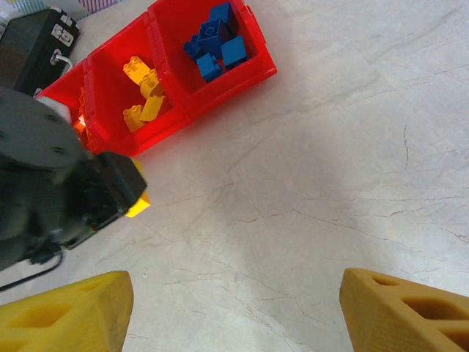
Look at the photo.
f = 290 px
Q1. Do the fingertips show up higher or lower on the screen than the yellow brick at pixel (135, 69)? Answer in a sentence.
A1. In the camera image, the fingertips appear lower than the yellow brick at pixel (135, 69).

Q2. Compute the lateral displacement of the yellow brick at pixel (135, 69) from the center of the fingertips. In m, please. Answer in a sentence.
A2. To line the gripper up with the yellow brick at pixel (135, 69), it needs to move 0.150 m left.

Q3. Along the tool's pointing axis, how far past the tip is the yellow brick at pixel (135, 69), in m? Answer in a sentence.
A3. Looking down the gripper's axis, the fingertips are behind the yellow brick at pixel (135, 69) by 0.400 m.

